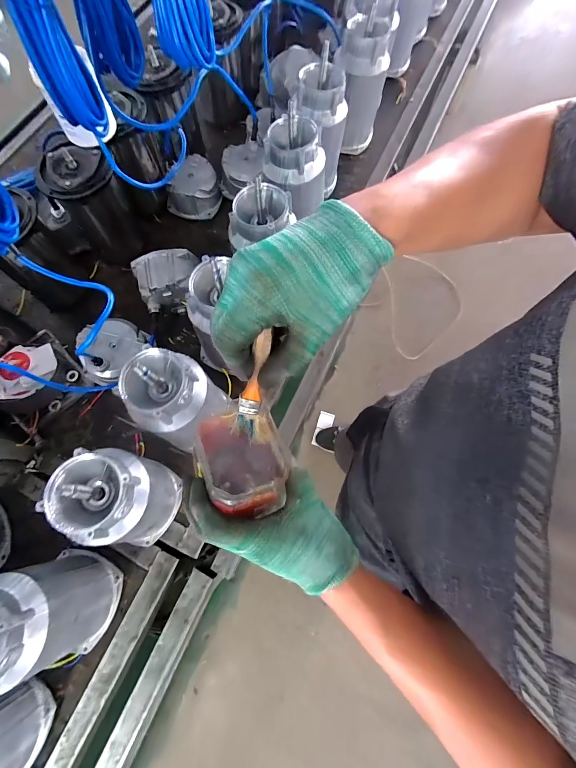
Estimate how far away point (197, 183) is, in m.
0.757
